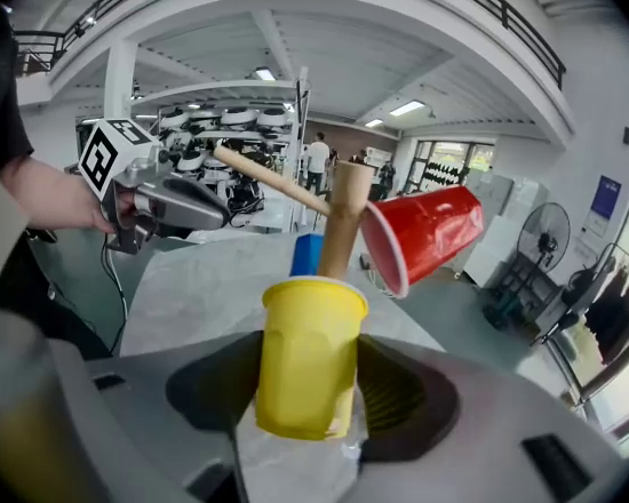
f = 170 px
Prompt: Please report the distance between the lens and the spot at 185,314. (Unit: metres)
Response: Around 0.34 meters

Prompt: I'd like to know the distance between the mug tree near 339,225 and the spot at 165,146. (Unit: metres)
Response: Around 1.97 meters

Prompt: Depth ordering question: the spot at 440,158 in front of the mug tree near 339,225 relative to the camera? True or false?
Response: False

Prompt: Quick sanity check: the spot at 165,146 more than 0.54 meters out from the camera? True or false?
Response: True

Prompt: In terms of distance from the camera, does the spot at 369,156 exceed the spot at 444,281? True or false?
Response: True

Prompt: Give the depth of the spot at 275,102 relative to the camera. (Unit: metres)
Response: Around 1.45 meters

